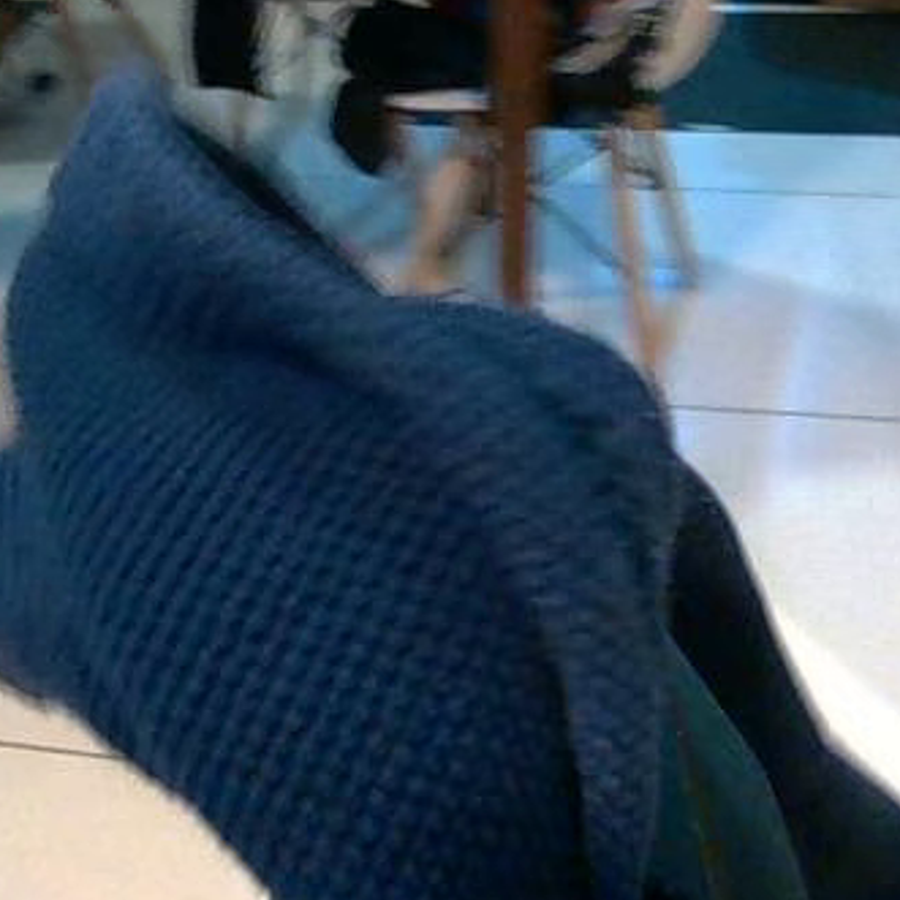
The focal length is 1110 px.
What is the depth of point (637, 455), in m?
0.067
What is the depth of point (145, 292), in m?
0.070
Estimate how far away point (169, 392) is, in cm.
6.8
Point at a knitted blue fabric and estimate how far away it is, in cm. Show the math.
Pixel: (319, 534)
Edge pixels: (208, 820), (508, 312)
Size in the image = sqrt((508 - 208)^2 + (820 - 312)^2) = 590 px
Actual size ≈ 3.4 cm
Distance = focal length * actual size / size in the image = 1110 * 3.4 / 590 = 6.4 cm
